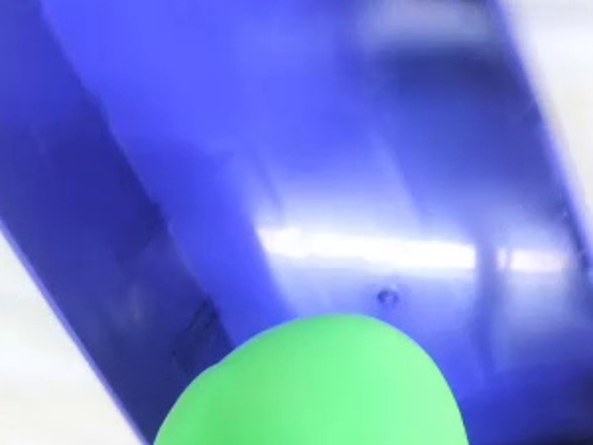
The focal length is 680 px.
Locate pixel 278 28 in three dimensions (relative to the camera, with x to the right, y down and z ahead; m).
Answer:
(-0.006, -0.057, 0.214)

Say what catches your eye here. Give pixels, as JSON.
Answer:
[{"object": "dark blue box", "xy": [264, 52]}]

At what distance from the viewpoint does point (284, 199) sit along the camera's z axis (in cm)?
22.9

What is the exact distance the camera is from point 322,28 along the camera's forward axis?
8.36 inches

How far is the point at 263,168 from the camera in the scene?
228mm

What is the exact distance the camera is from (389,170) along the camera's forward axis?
220 mm

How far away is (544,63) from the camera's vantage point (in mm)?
200

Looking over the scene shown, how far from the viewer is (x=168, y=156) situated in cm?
23.2

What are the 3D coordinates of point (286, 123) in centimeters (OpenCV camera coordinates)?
(-0.3, -3.1, 22.2)

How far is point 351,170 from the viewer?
22.2 cm

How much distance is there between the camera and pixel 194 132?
0.23 m
